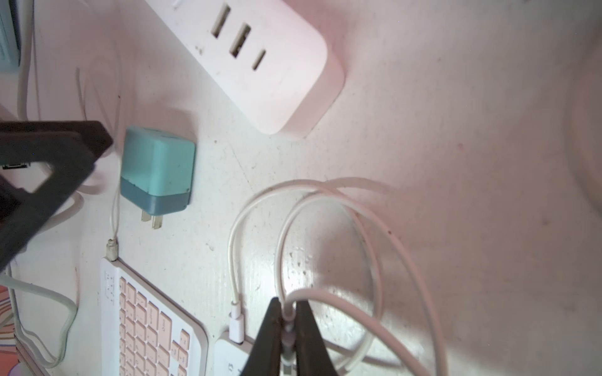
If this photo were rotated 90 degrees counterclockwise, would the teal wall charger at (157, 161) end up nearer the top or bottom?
Bottom.
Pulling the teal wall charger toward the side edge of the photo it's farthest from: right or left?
Right.
